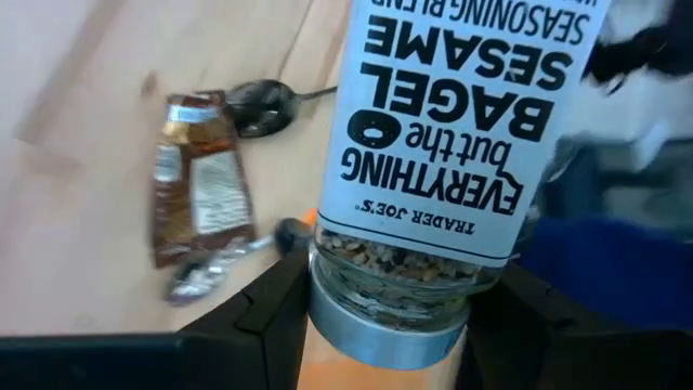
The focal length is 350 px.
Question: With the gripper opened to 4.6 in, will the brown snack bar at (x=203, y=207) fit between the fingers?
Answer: Yes.

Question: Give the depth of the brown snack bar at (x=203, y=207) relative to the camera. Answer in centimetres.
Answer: Around 26.3 cm.

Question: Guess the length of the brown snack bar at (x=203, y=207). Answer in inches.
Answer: Around 4.5 in.

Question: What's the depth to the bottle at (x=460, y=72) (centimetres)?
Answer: Around 5.8 cm.

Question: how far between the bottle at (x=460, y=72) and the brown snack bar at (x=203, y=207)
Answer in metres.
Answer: Around 0.244 m.

